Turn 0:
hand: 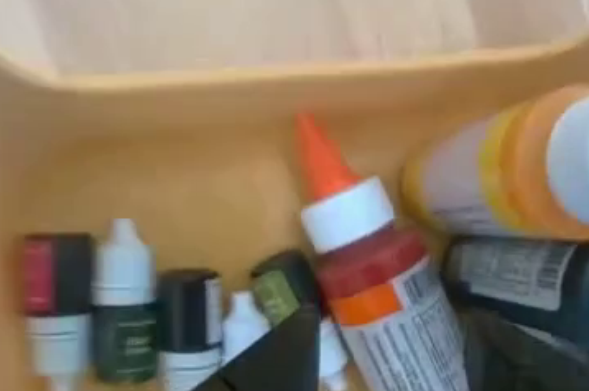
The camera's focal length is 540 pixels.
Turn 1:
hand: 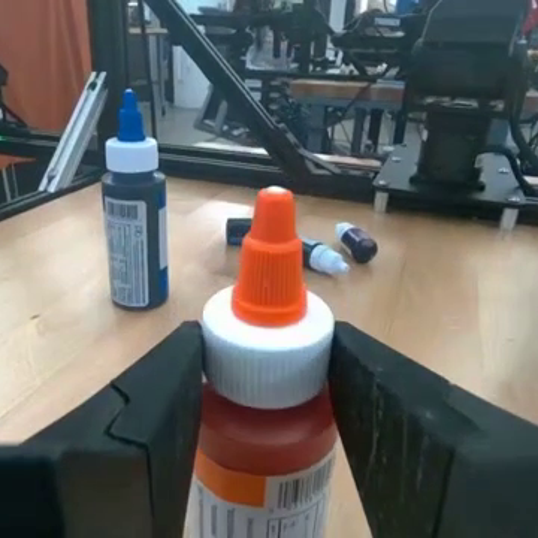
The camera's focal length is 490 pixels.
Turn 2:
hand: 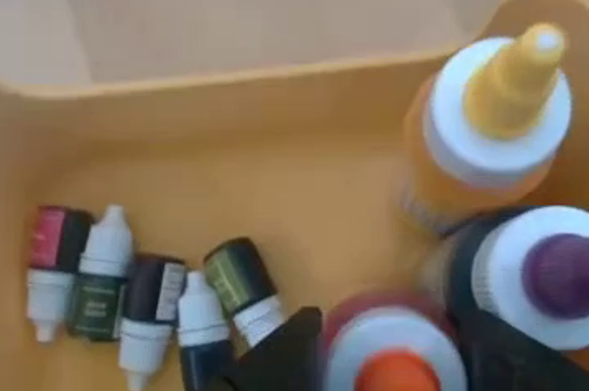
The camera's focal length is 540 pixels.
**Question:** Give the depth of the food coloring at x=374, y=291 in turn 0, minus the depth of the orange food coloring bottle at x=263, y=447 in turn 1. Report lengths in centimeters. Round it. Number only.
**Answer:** 6

